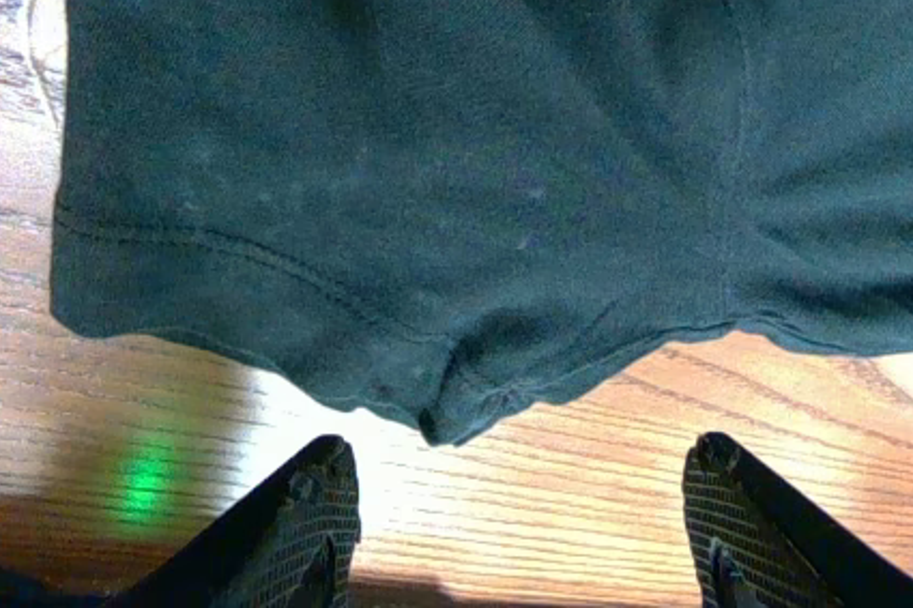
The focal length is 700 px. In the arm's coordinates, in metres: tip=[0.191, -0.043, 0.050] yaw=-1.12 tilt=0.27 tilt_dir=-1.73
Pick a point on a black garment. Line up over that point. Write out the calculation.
Black garment: pixel (544, 104)
Where the gripper would land: (452, 209)
Gap right in the image ≈ 0.019 m
Gap up in the image ≈ 0.023 m
Image right, in the arm's axes = (cos(yaw), sin(yaw)) = (cos(-1.12), sin(-1.12)) = (0.436, -0.900)
Image up, in the arm's axes = (-sin(yaw), cos(yaw)) = (0.900, 0.436)
Move = gap right · image right + gap up · image up = 0.019 · (0.436, -0.900) + 0.023 · (0.900, 0.436) = (0.029, -0.007) m
Goal = tip + move = (0.191, -0.043) + (0.029, -0.007) = (0.220, -0.050) m
Distance to move = √(0.029² + (-0.007)²) = 0.030 m
Lined up to begin with (within 0.02 m)? 0.030 ≥ 0.02, so no
